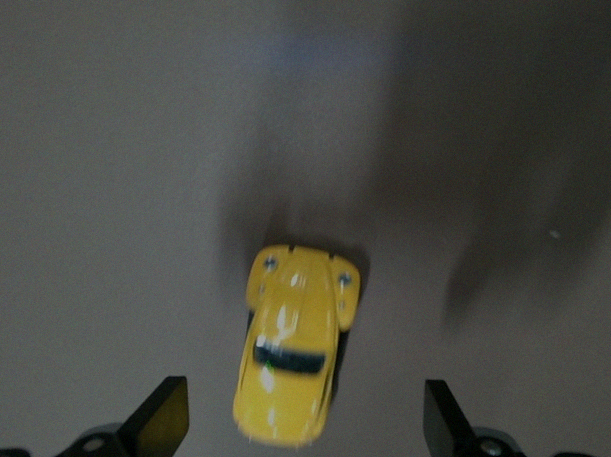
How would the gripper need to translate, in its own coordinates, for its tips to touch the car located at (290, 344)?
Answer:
0.7cm left, then 2.0cm up, then 0.3cm back
